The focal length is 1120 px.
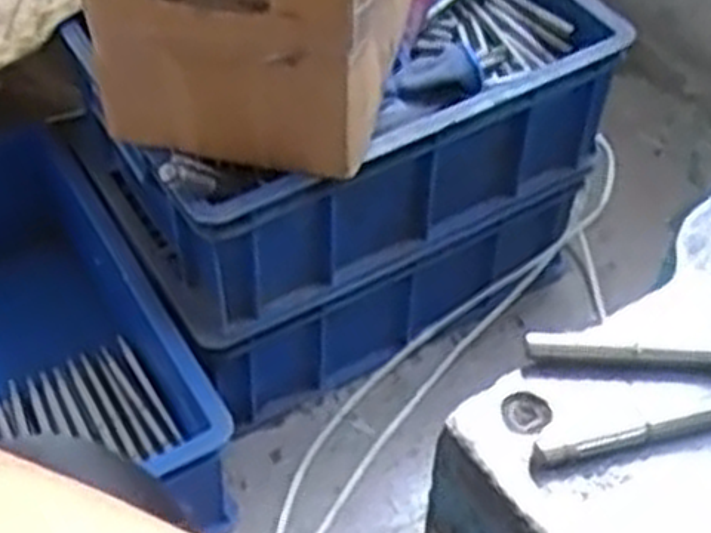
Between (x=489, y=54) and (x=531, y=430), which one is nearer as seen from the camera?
(x=531, y=430)

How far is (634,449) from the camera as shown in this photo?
1.542ft

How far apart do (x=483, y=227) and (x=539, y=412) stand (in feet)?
1.601

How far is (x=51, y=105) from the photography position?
101.3 centimetres

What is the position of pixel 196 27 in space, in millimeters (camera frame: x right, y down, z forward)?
(-103, -155, 714)

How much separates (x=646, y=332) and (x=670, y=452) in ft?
0.217

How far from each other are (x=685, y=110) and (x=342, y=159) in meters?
0.625

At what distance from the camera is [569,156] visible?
3.179 ft

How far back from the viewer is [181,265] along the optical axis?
903mm

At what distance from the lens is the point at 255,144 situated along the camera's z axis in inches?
31.17

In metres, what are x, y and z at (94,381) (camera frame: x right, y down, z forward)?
(-0.215, 0.094, 0.920)

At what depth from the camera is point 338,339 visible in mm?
985

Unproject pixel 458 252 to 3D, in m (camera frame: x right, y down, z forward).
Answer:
(0.088, -0.012, 0.964)

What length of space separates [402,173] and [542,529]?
43.7cm

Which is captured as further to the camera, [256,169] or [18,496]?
[256,169]

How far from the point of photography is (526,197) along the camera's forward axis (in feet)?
3.194

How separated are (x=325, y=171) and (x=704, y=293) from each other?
0.322 m

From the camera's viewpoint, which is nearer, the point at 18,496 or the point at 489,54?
the point at 18,496

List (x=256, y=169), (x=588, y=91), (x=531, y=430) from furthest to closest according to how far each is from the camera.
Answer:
1. (x=588, y=91)
2. (x=256, y=169)
3. (x=531, y=430)

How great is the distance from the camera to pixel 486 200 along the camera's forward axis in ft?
3.108

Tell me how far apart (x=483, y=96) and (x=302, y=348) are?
0.864 ft

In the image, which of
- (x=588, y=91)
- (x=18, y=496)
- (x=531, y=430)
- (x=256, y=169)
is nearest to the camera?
(x=18, y=496)

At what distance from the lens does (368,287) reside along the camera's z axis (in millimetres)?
924
